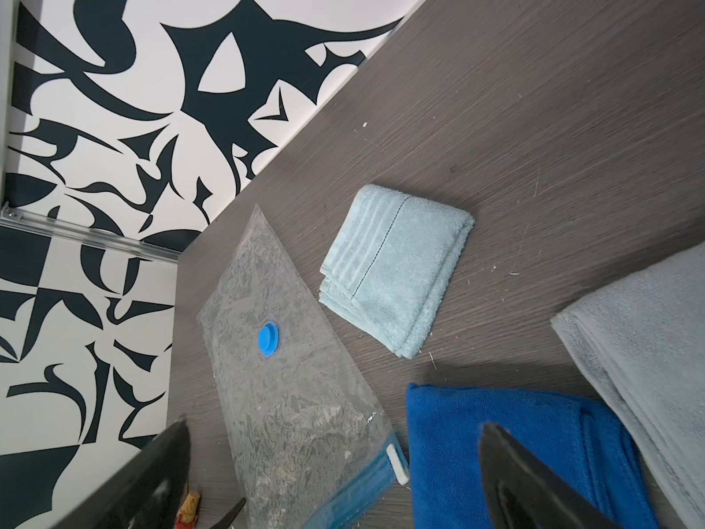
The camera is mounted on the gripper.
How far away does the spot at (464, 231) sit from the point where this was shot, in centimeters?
I'd say 30.4 centimeters.

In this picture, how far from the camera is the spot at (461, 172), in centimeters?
It's 33.3 centimeters away.

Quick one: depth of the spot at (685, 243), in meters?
0.211 meters from the camera.

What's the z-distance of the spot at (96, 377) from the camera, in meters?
It's about 0.685 meters away.

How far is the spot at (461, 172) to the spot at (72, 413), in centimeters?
roughly 90.4 centimeters

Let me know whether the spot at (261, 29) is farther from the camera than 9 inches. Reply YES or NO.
YES

